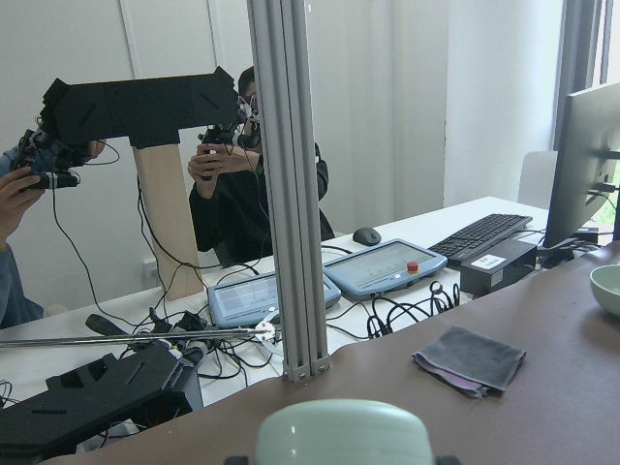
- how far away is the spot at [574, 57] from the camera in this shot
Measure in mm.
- 2699mm
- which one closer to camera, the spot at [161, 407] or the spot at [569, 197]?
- The spot at [161, 407]
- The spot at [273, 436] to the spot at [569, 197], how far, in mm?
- 1027mm
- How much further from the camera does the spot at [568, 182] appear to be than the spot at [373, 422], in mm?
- 817mm
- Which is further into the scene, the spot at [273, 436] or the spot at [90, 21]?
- The spot at [90, 21]
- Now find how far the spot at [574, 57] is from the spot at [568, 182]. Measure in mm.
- 2254mm
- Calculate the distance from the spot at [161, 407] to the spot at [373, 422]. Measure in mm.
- 609mm
